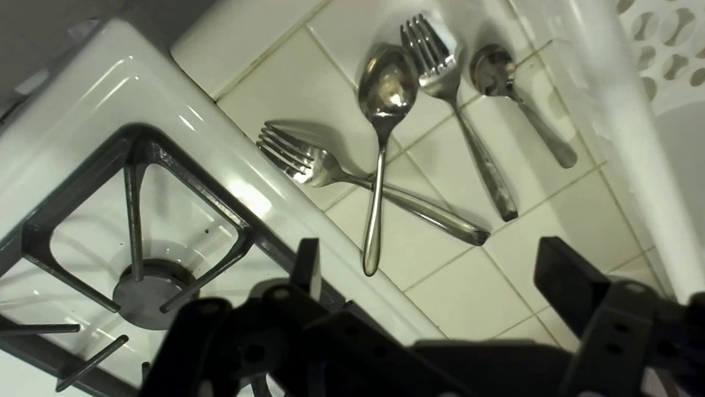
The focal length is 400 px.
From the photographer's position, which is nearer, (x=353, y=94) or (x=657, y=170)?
(x=657, y=170)

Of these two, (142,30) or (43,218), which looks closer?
(142,30)

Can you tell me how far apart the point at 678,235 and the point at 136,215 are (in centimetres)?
33.7

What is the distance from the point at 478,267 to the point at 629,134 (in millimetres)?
209

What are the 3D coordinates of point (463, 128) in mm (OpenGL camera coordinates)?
(81, 55, -300)

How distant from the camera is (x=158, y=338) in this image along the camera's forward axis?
0.423 metres

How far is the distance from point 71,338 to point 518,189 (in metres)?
0.436

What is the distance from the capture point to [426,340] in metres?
0.417

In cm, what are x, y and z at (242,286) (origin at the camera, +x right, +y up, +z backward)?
(-11.1, -8.4, -40.0)

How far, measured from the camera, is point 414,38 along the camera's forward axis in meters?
0.254

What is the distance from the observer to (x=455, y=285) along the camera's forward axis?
37.8cm

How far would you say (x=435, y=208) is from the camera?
333 millimetres

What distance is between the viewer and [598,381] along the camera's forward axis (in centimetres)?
7.3

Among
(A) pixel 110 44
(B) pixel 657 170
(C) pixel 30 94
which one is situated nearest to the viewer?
(B) pixel 657 170

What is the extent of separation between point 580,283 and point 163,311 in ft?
1.045

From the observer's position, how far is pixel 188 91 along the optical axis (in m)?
0.274

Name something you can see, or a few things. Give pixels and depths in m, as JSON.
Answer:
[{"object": "fork", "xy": [319, 166], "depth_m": 0.301}, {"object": "large spoon", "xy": [388, 89], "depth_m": 0.258}, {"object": "small spoon", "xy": [493, 72], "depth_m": 0.266}]

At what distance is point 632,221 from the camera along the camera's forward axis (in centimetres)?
35.6
